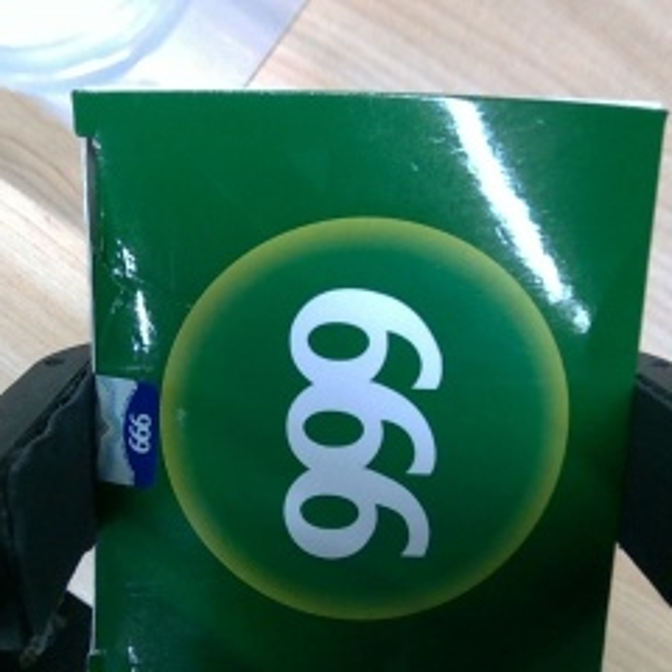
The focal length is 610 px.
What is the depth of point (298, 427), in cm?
8.1
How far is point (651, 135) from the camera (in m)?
0.074
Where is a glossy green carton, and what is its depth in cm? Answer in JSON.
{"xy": [371, 253], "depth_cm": 7.7}
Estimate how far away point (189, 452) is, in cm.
8.3
